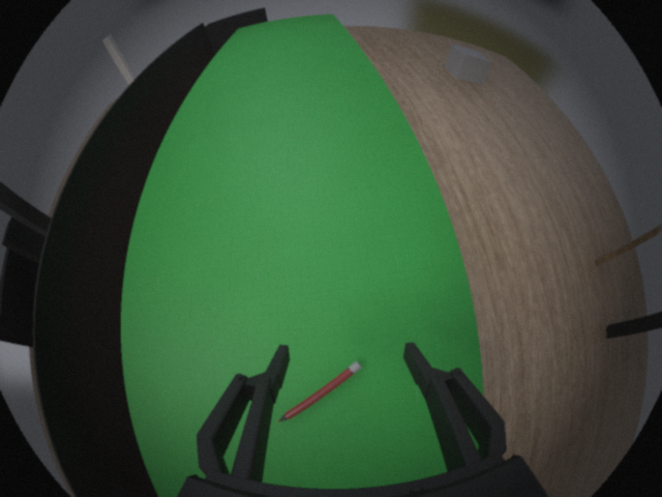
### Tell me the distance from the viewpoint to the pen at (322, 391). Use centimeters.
It's roughly 20.5 centimeters from the lens.

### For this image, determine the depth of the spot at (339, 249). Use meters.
I'd estimate 0.270 meters.

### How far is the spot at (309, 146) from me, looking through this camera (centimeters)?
About 33.1 centimeters.

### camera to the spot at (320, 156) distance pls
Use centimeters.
Maybe 32.2 centimeters.

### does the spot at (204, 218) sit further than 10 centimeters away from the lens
yes

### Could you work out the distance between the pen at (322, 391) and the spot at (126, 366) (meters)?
Approximately 0.316 meters.

